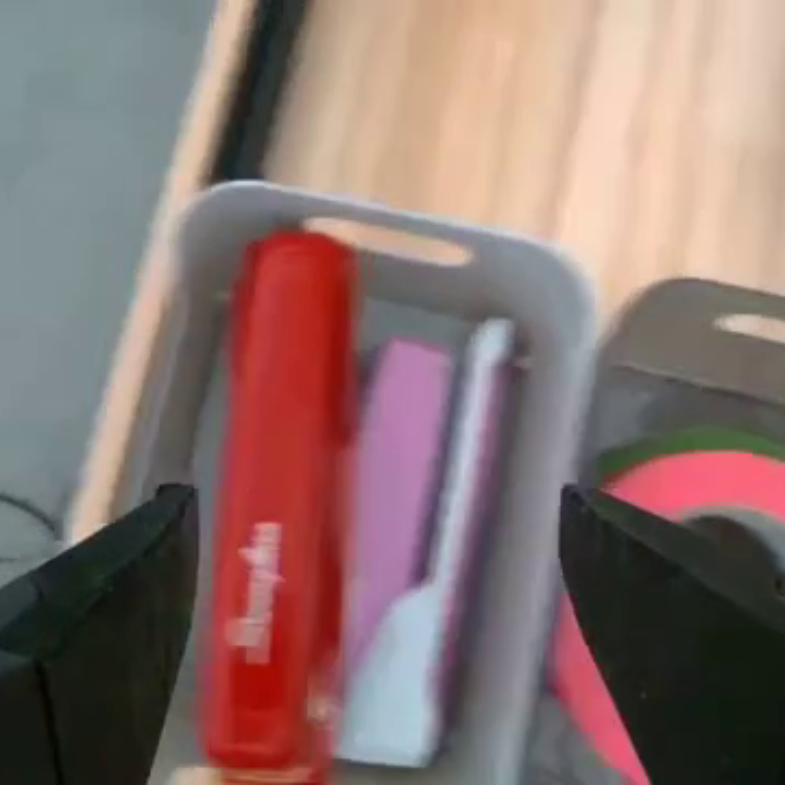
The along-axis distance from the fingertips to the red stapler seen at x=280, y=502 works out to 7.6 centimetres.
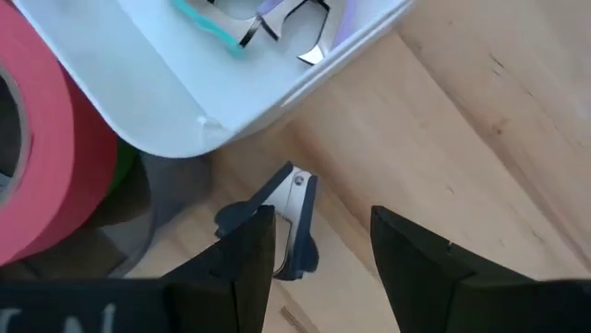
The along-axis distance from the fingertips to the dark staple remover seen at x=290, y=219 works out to 3.5 centimetres.
